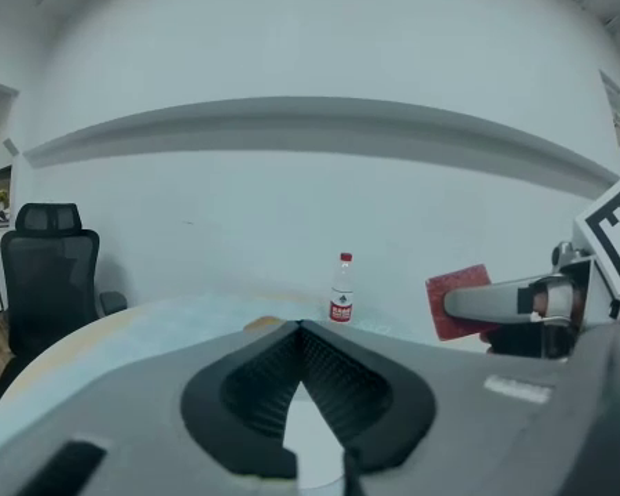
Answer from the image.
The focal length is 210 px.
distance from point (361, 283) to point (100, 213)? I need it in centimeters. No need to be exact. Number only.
156

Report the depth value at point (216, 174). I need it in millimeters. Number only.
834

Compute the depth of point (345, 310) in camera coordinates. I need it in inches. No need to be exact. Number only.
23

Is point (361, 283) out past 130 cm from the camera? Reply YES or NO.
NO

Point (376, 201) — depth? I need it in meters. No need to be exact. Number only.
0.80

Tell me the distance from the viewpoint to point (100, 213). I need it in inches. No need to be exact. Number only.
37

